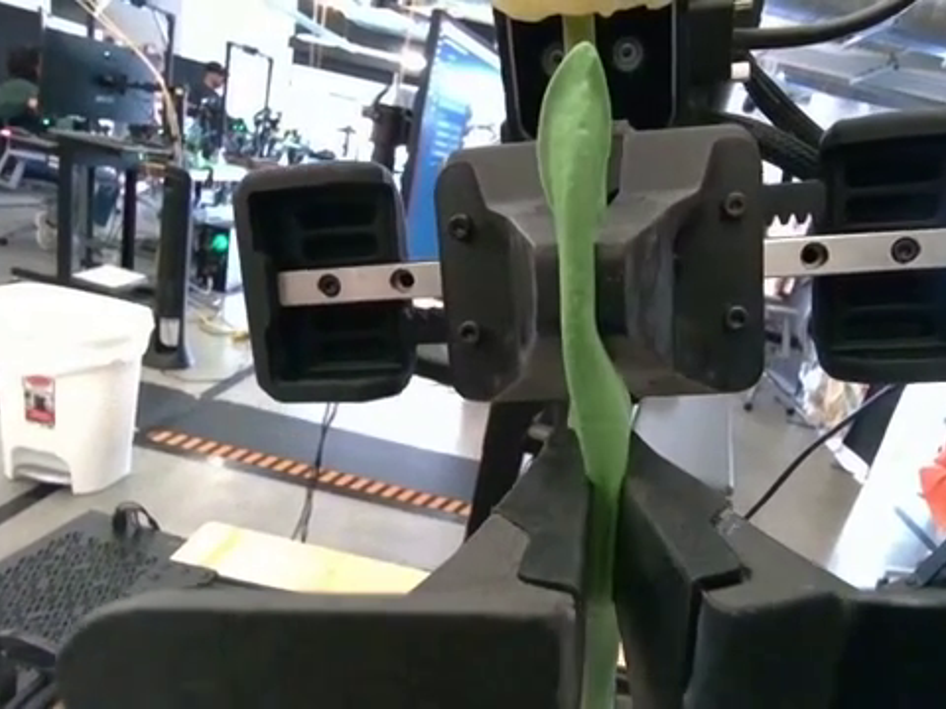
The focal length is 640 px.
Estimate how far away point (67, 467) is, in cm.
204.7
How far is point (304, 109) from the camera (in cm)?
474.4
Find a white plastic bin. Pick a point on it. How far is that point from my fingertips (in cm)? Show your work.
Where the fingertips would meet: at (592, 472), depth: about 11.0 cm
White plastic bin: at (60, 385), depth: about 193.5 cm
Ahead = object depth - fingertip depth = 193.5 - 11.0 = 182.5 cm
Right of the fingertips: about -145.9 cm
Down from the fingertips: about 5.6 cm
Distance = sqrt(ahead^2 + right^2 + down^2) = sqrt(182.5^2 + (-145.9)^2 + 5.6^2) = 233.7 cm
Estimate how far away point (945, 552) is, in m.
0.539
